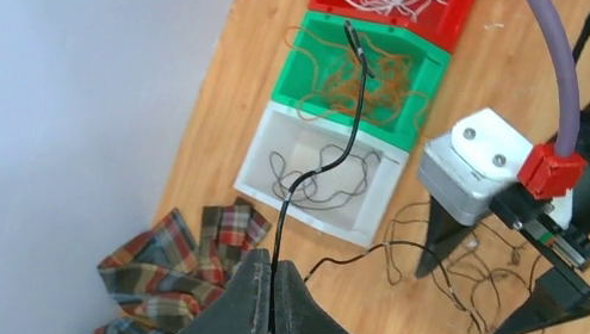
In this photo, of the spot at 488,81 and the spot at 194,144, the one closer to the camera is the spot at 488,81.
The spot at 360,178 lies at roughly 25.7 inches from the camera.
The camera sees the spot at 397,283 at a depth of 23.7 inches.
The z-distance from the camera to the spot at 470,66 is 24.3 inches.
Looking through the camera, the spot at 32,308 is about 27.0 inches away.
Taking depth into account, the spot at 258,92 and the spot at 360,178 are 8.7 inches apart.
